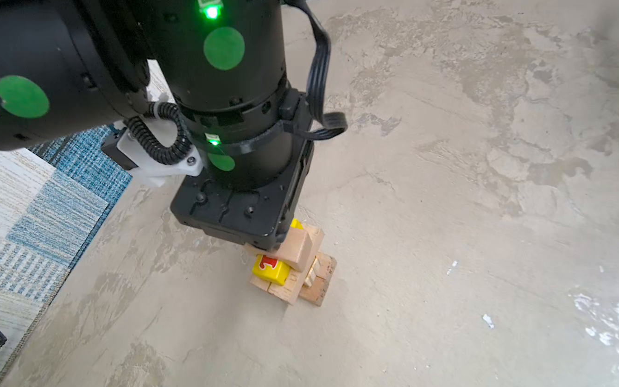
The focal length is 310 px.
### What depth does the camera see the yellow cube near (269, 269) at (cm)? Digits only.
28.7

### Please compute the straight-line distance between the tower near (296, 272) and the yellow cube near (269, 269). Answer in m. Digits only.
0.027

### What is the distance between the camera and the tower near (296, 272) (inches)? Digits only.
11.7

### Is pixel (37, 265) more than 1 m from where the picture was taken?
no

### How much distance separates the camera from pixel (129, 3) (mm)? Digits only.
101

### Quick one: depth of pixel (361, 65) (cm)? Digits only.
51.1

